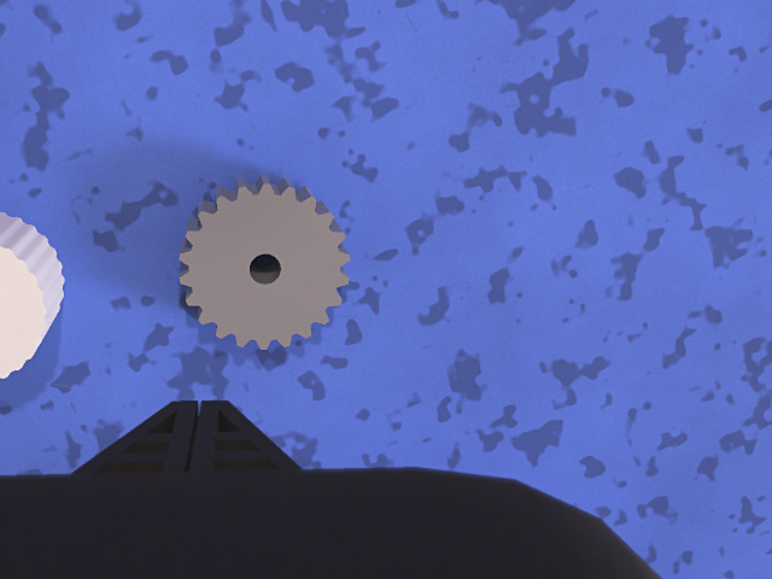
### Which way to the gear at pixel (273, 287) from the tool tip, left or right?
right

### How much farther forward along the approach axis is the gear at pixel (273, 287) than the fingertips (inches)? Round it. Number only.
3

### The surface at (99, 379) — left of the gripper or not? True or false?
true

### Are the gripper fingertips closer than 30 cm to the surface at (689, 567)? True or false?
true

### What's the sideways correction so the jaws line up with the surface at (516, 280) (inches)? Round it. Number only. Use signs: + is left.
-3

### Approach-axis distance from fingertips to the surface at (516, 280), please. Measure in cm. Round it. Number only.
9

